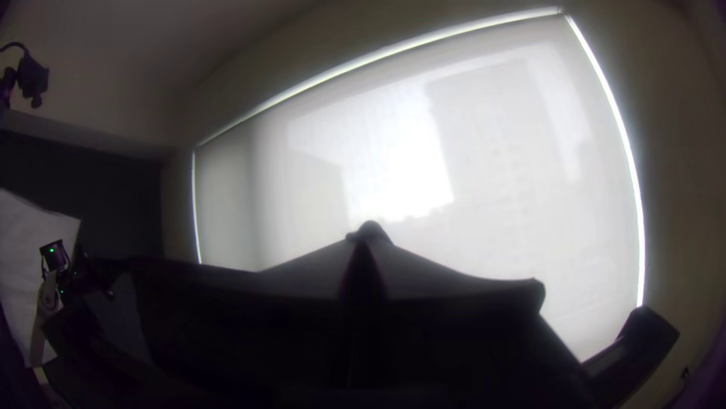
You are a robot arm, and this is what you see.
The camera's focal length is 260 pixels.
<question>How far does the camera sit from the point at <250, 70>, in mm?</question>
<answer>1061 mm.</answer>
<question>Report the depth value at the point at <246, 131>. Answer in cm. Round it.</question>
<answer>106 cm.</answer>
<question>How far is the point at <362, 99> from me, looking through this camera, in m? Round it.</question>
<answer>0.86 m.</answer>
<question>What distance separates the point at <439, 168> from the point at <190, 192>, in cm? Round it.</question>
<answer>123 cm.</answer>
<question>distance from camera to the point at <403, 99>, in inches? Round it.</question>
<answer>32 in.</answer>
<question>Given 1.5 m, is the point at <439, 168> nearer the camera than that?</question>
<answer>Yes.</answer>
